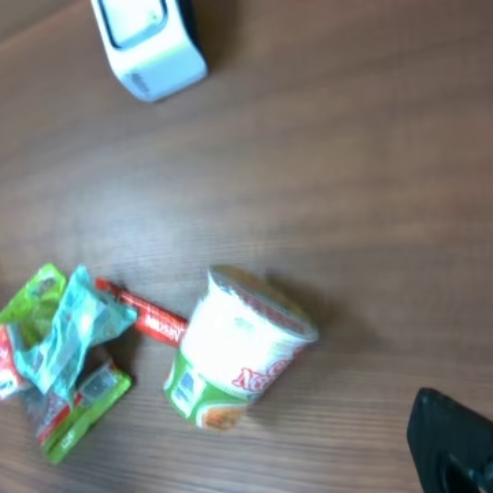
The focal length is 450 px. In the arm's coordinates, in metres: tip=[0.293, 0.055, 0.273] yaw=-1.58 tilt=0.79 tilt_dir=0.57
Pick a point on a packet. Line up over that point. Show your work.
Packet: at (60, 422)
Where the gripper would land: (375, 358)
Error right in the image ≈ -0.311 m
Error up in the image ≈ -0.072 m
Image right, in the arm's axes = (cos(yaw), sin(yaw)) = (cos(-1.58), sin(-1.58)) = (-0.009, -1.000)
Image up, in the arm's axes = (-sin(yaw), cos(yaw)) = (1.000, -0.009)
Move = error right × image right + error up × image up = -0.311 × (-0.009, -1.000) + (-0.072) × (1.000, -0.009) = (-0.069, 0.312) m
New position = tip + move = (0.293, 0.055) + (-0.069, 0.312) = (0.224, 0.367) m
Length of the move = √((-0.069)² + 0.312²) = 0.320 m
Lined up already (within 0.02 m)? 0.320 ≥ 0.02, so no
